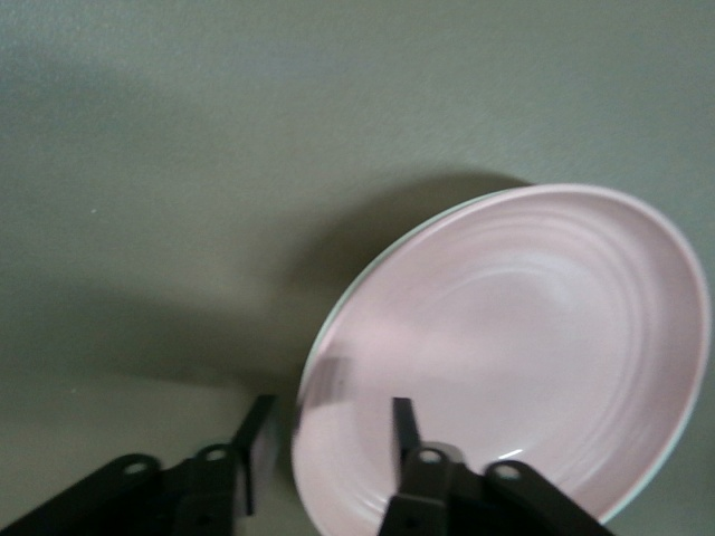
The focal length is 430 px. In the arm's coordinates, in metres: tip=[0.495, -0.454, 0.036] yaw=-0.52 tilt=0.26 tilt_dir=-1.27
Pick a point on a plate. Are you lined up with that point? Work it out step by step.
Plate: at (537, 317)
Spot straight below the gripper: (328, 413)
Gap right in the picture ≈ 0.096 m
Gap up in the picture ≈ 0.031 m
Picture right, in the arm's axes = (cos(yaw), sin(yaw)) = (cos(-0.52), sin(-0.52)) = (0.868, -0.497)
Picture up, in the arm's axes = (-sin(yaw), cos(yaw)) = (0.497, 0.868)
Move = gap right × picture right + gap up × picture up = 0.096 × (0.868, -0.497) + 0.031 × (0.497, 0.868) = (0.099, -0.021) m
New position = tip + move = (0.495, -0.454) + (0.099, -0.021) = (0.594, -0.475) m
Length of the move = √(0.099² + (-0.021)²) = 0.101 m
Lined up (within 0.02 m)? 0.101 ≥ 0.02, so no
